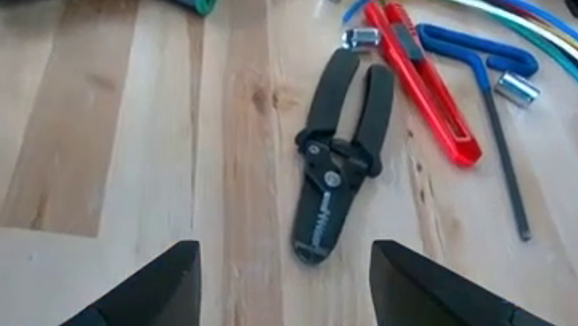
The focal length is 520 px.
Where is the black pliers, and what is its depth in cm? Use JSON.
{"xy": [341, 163], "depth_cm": 29.2}
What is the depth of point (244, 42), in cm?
34.2
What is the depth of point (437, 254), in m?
0.28
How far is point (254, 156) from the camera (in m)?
0.29
